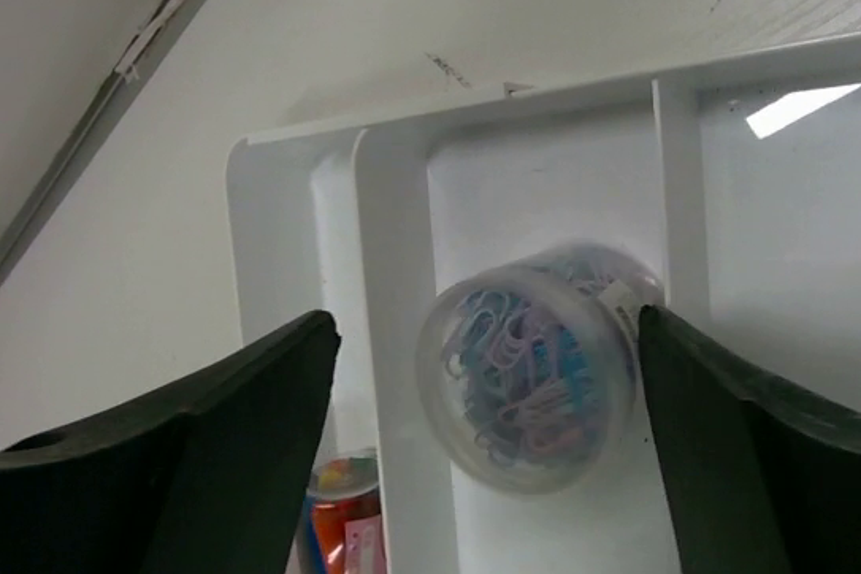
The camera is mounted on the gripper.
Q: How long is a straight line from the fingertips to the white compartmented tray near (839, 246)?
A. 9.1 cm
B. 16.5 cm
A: A
